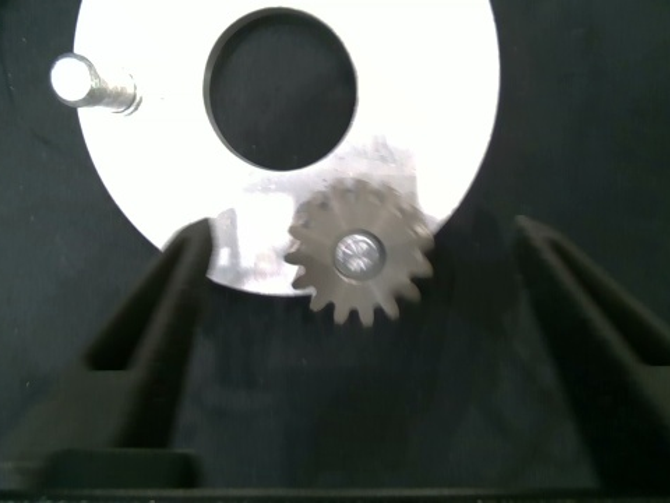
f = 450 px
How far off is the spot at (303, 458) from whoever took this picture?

Roughly 18.7 cm.

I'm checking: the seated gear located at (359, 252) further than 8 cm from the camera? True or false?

True.

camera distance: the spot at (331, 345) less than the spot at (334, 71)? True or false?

False.

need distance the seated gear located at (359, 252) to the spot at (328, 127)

Roughly 5.4 cm.

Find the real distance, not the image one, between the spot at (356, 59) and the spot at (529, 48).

Roughly 5.6 cm.

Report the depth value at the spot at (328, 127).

Roughly 15.4 cm.

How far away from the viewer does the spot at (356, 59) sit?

Roughly 14.4 cm.

